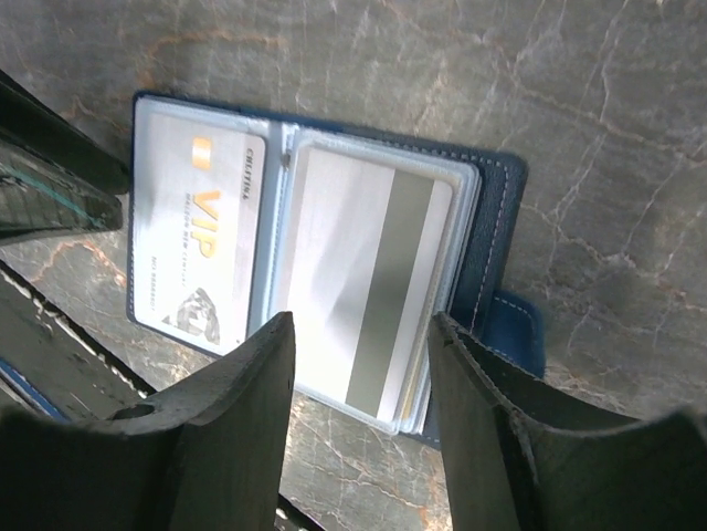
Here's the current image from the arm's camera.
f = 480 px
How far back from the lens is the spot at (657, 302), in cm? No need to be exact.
roughly 13 cm
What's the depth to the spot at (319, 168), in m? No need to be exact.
roughly 0.17 m
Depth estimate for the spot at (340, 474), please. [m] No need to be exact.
roughly 0.20 m
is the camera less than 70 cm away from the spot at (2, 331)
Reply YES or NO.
YES
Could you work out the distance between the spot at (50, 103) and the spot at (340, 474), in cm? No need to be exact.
roughly 22 cm
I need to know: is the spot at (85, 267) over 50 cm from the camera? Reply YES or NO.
NO
